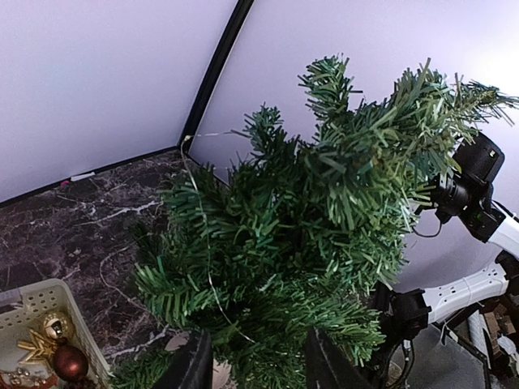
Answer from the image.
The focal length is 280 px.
### Moving the gold star toward the tree: is that a move to the left or to the right in this view?
Right

### right or left: the dark red ball located at (70, 362) position relative to gripper in the photo?
Left

### Moving the gold ball located at (58, 326) horizontally to reach the tree: right or left?
Right

### As seen in this image, should the gripper go up or down to move toward the gold star?
Down

### does moving the gold ball located at (58, 326) to the tree mean bringing it closer to the camera or farther from the camera?
Closer

